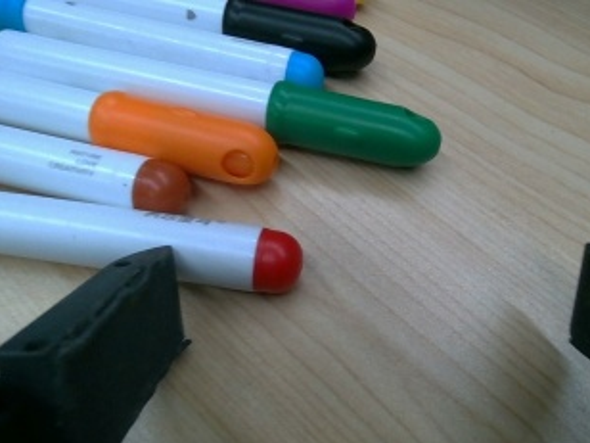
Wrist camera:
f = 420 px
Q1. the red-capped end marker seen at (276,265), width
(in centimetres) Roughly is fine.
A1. approximately 1 centimetre

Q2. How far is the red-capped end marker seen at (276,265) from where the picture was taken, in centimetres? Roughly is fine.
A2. approximately 9 centimetres

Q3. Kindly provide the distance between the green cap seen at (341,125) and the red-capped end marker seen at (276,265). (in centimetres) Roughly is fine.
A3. approximately 4 centimetres

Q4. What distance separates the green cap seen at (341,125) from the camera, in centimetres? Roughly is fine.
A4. approximately 11 centimetres

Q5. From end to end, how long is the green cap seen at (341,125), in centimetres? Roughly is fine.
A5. approximately 5 centimetres

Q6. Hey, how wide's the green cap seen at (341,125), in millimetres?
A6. approximately 16 millimetres

